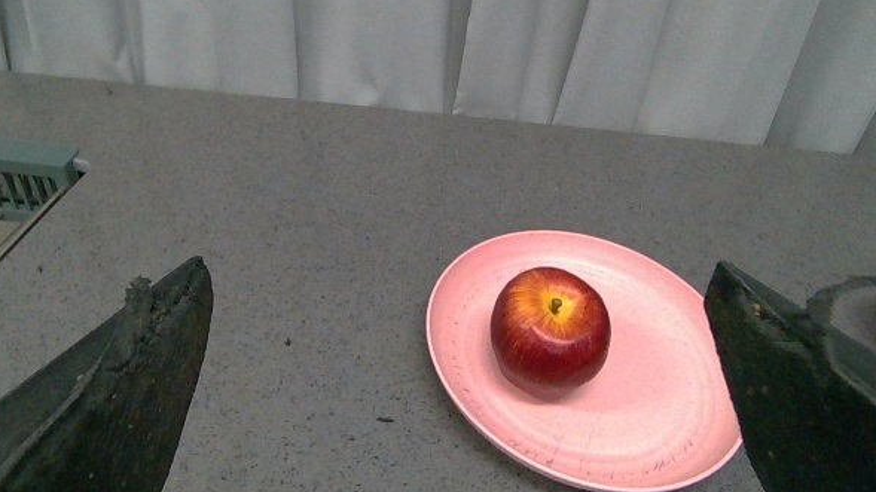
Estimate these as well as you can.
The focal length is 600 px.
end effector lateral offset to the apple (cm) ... 8.7 to the right
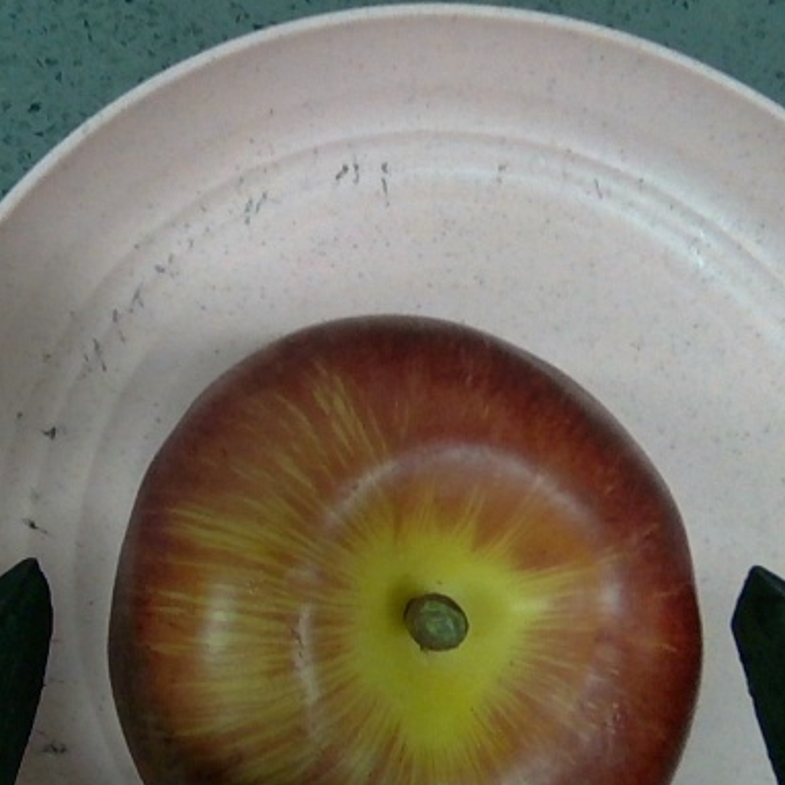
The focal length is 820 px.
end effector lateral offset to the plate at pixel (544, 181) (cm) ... 4.2 to the right
